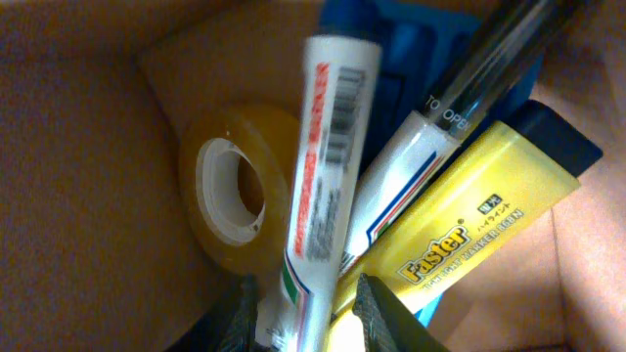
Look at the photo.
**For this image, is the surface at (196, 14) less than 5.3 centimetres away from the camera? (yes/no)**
no

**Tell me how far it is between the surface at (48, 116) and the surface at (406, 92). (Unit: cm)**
9.6 centimetres

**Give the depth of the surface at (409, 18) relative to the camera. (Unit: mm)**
82 millimetres

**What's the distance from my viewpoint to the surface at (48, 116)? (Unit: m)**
0.082 metres

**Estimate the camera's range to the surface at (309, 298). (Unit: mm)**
87 millimetres

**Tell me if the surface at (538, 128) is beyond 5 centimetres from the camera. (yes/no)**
yes

